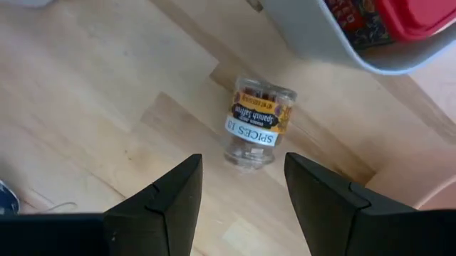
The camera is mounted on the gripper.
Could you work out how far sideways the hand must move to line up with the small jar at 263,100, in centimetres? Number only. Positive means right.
1.2
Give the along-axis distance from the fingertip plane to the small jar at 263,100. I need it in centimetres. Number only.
3.9
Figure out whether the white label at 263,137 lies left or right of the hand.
right
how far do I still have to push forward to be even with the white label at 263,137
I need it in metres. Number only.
0.034
